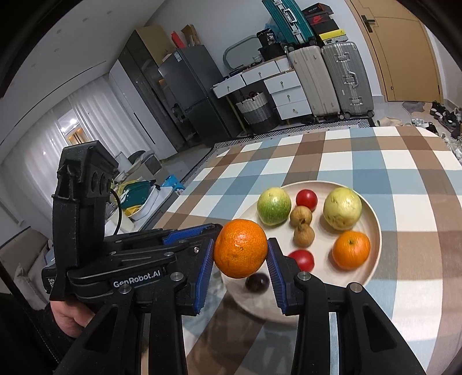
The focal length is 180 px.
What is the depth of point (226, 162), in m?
0.523
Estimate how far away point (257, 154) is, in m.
0.472
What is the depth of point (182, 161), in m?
2.719
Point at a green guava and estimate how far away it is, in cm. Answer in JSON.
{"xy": [273, 205], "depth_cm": 22.5}
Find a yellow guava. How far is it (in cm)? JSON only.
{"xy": [342, 208], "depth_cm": 16.5}
